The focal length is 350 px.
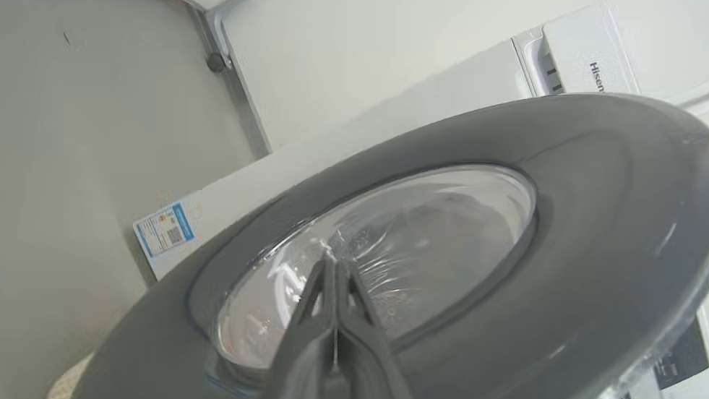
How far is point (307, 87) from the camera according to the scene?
106.4cm

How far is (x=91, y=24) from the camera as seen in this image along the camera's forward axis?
67.4cm

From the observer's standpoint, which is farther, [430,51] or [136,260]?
[430,51]

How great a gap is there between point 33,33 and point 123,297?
0.437m

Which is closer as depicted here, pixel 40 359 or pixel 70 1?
pixel 40 359

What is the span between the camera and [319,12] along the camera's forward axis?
104.0cm

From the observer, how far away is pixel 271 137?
3.611 feet

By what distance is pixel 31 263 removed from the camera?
0.414m

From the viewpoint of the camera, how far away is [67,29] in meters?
0.611

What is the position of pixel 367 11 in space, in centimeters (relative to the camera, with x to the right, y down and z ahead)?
(3.5, -50.7, 101.1)

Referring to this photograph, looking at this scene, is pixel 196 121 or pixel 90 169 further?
pixel 196 121

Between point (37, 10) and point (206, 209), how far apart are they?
16.63 inches

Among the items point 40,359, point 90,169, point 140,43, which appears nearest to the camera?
point 40,359

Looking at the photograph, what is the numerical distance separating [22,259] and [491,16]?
3.503ft

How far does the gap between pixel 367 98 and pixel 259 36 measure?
382mm

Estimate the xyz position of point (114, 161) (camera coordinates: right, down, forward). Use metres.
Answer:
(-0.420, -0.067, 0.610)

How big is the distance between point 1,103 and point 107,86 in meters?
0.222

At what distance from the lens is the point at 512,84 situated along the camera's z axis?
1.395 feet

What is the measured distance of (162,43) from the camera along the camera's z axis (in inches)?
35.41

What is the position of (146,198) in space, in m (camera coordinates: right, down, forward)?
(-0.389, -0.003, 0.650)

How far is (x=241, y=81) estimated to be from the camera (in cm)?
111.3

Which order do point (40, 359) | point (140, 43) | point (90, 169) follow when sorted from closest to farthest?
point (40, 359)
point (90, 169)
point (140, 43)

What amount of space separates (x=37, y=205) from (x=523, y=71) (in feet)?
2.084
